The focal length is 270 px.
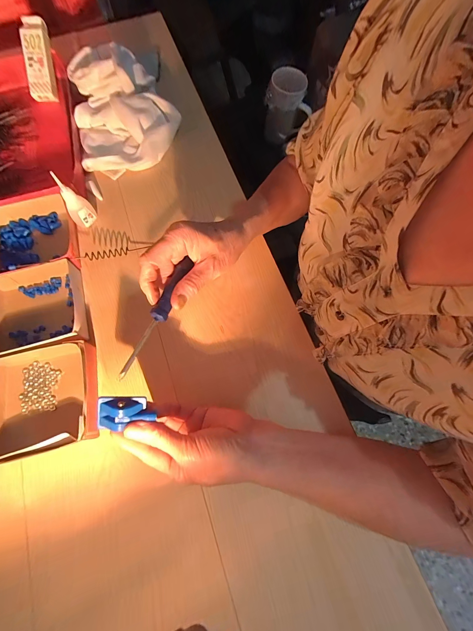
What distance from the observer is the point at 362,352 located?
262 mm

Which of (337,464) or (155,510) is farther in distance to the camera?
(155,510)

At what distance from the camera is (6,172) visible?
1.501ft

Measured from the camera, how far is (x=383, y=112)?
0.224m

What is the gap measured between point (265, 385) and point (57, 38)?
0.841 metres

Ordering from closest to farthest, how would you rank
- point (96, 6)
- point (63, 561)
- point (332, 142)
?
point (332, 142) < point (63, 561) < point (96, 6)

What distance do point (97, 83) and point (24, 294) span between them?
1.222ft

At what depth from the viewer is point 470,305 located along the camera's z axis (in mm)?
179

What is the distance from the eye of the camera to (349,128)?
0.242 m

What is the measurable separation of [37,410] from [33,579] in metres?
0.172

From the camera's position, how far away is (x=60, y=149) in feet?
1.580

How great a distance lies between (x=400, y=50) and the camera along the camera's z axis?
0.203 m

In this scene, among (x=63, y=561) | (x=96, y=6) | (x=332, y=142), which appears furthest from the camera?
(x=96, y=6)

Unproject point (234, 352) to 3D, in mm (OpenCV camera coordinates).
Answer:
(-2, 50, 363)

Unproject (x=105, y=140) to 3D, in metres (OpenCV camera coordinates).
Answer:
(-0.226, -0.303, 0.462)

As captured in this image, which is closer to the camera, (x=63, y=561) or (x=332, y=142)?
(x=332, y=142)

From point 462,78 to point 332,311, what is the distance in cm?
19.7

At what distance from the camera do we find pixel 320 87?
655 millimetres

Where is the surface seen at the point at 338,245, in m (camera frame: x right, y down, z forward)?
(0.106, -0.073, 0.277)

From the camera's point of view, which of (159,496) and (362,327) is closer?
(362,327)

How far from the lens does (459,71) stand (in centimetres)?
17.2

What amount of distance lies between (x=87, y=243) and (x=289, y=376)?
14.12 inches

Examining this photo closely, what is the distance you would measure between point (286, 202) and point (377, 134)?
150mm
